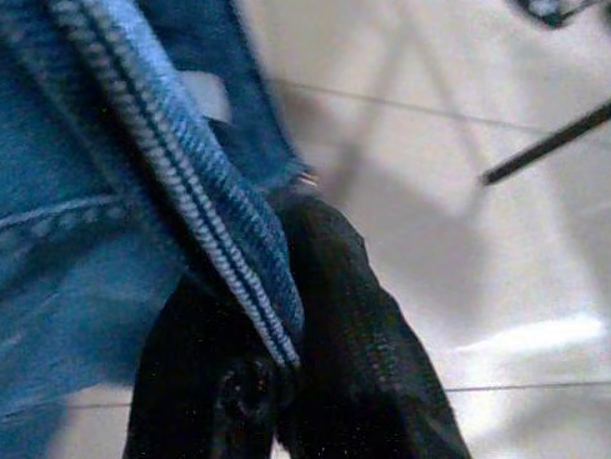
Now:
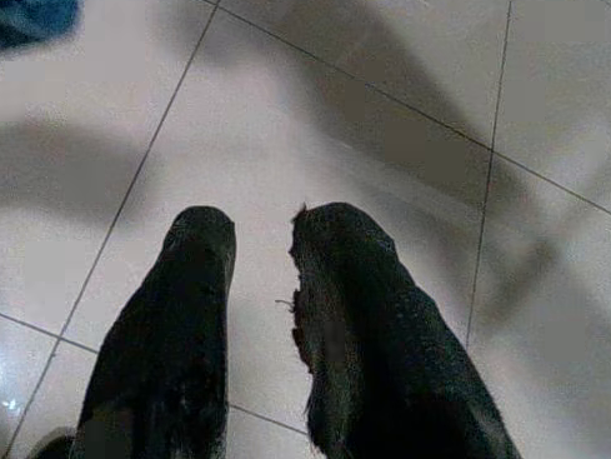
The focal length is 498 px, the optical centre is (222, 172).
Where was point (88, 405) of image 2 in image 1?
on the gripper
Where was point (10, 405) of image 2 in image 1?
out of view
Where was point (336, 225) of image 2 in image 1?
on the gripper
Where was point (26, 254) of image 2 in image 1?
out of view
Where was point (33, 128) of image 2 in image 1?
out of view
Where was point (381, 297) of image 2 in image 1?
on the gripper
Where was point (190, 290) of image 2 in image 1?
on the gripper
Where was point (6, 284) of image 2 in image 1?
out of view
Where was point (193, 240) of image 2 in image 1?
on the gripper
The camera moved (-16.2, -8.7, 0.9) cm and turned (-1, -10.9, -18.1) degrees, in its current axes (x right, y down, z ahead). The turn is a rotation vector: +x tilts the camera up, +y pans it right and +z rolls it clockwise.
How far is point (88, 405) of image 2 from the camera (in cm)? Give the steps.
Match in image 1: it moves with the camera, so can't triangulate
Estimated depth ≈ 6.6 cm
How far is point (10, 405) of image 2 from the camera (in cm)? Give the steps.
Match in image 1: out of view, so can't triangulate
Estimated depth ≈ 57.1 cm
